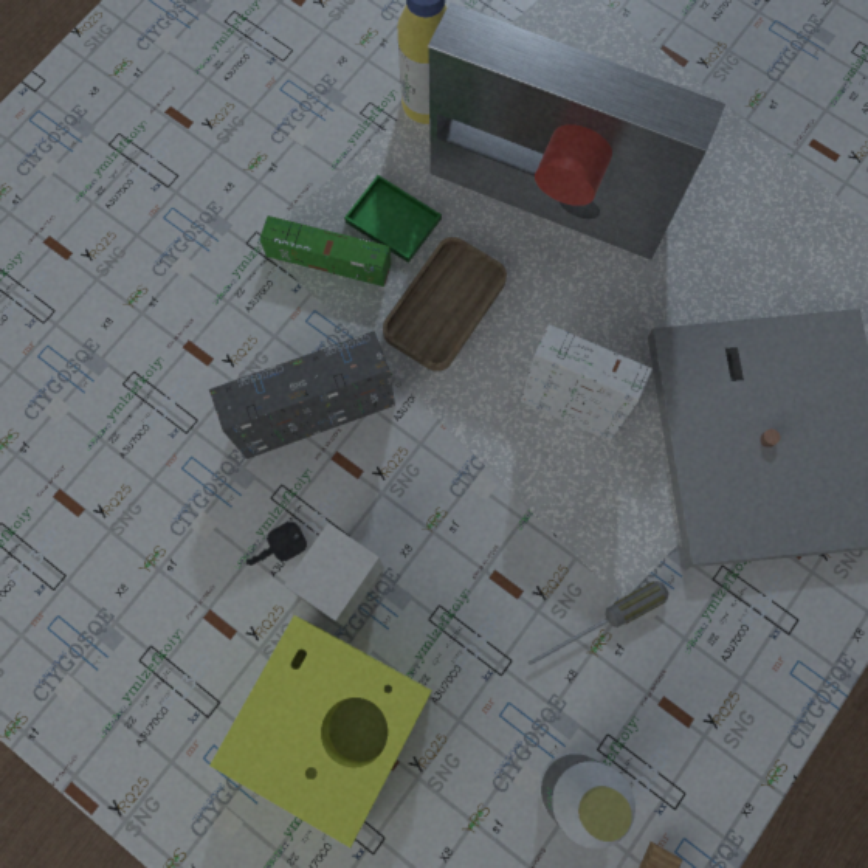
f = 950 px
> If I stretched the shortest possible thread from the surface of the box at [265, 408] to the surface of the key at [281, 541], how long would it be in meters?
Approximately 0.060 metres
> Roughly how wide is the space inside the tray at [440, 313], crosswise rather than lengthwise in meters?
Approximately 0.058 metres
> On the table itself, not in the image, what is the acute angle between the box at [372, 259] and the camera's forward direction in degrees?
Approximately 74 degrees
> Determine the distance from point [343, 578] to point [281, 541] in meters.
Approximately 0.091 metres
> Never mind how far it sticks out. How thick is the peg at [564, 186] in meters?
Approximately 0.046 metres
